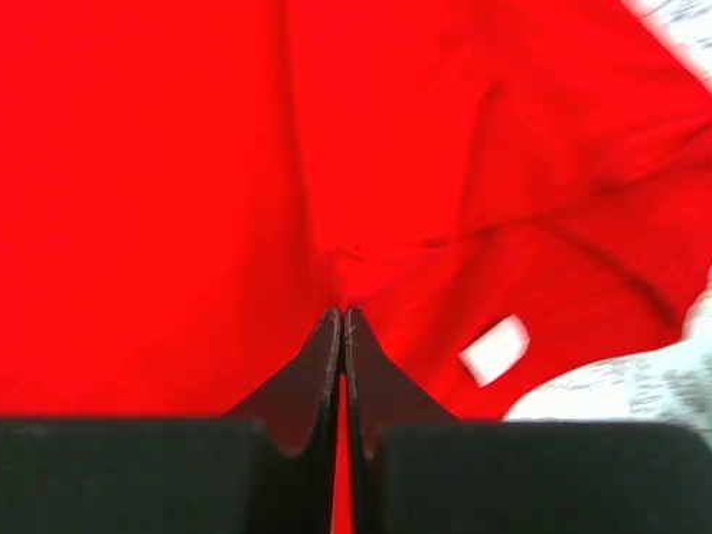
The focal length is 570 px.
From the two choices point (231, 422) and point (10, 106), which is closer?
point (231, 422)

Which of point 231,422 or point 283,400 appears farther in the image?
point 283,400

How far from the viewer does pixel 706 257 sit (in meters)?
0.241

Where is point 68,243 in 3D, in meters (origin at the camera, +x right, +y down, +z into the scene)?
(-0.129, -0.011, 0.250)

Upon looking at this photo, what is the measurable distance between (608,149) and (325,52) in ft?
0.421

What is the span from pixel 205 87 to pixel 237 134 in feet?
0.081

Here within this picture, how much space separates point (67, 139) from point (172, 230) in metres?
0.062

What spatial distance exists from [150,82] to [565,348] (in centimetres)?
21.5

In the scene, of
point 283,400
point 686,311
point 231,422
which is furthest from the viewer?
point 686,311

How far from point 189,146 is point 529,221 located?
153 millimetres

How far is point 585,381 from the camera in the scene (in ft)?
0.818

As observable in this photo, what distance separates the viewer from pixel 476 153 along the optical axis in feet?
0.805

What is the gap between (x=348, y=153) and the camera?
246 mm

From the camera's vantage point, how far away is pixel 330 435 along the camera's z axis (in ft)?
0.237

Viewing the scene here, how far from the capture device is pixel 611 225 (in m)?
0.241

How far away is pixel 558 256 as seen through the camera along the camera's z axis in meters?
0.244

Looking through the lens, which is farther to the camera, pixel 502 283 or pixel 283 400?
pixel 502 283

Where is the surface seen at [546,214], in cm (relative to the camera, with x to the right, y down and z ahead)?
(8.1, -2.3, 24.2)

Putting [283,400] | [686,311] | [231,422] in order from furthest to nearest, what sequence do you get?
[686,311] → [283,400] → [231,422]

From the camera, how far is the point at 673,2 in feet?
0.834

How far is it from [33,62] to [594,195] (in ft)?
0.824

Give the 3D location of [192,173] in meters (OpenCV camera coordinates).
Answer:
(-0.073, -0.042, 0.251)

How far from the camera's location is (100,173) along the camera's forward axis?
249mm
